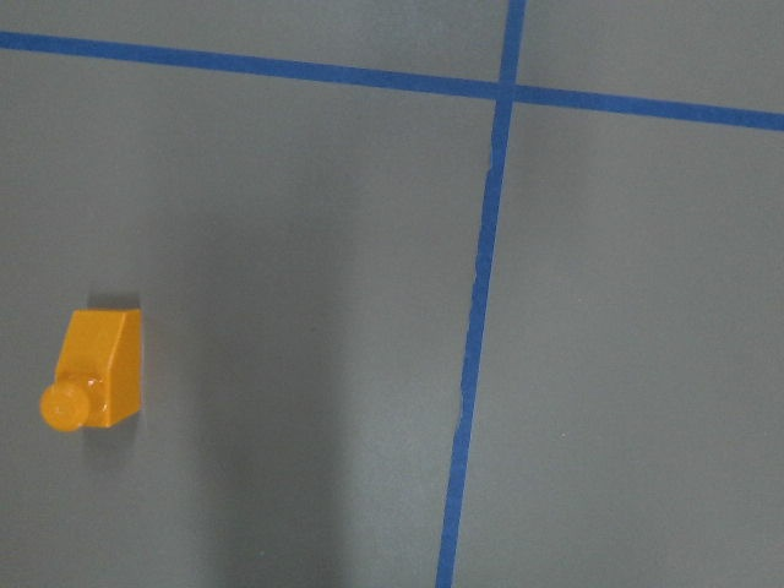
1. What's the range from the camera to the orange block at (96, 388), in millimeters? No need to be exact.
309
